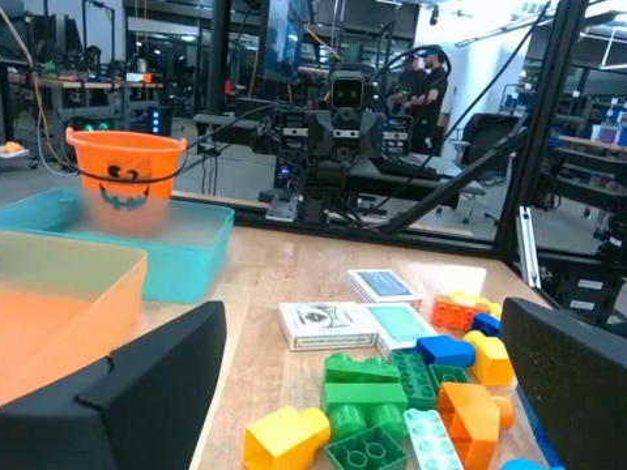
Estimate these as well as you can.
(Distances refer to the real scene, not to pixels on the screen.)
(1) How far are the spot at (608,29) and the spot at (150,336) from each other?
Solution: roughly 585.5 cm
(2) How far are the spot at (119,68) and the spot at (231,110) from each other?
Solution: roughly 374.4 cm
(3) How far are the spot at (567,430) and the spot at (182,366) from each other?
Solution: roughly 7.6 cm
(4) Is it more than 20 cm from the camera to the spot at (182,366)?
Solution: nope
(5) Please report the distance between the lens and the spot at (119,68).
Solution: roughly 424.8 cm
(6) Please identify which of the spot at (227,114) and the spot at (567,430) is nearest the camera.
Solution: the spot at (567,430)
